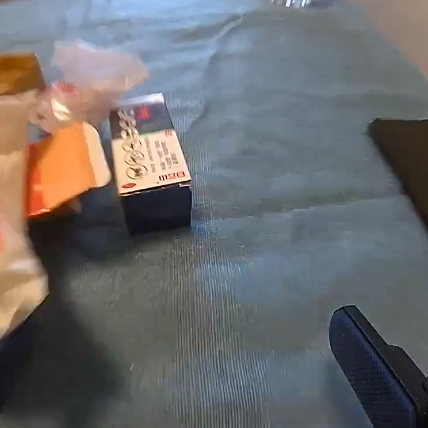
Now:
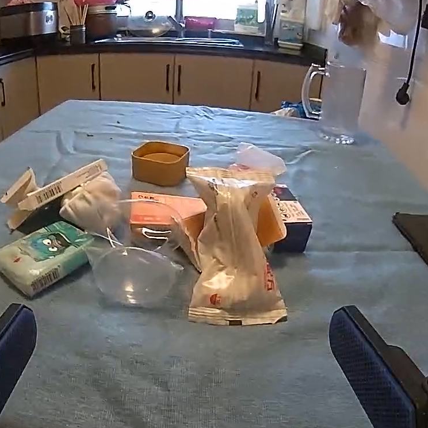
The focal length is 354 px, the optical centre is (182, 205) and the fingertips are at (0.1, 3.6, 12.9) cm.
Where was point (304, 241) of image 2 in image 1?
[185, 210]
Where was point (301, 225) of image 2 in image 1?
[167, 191]
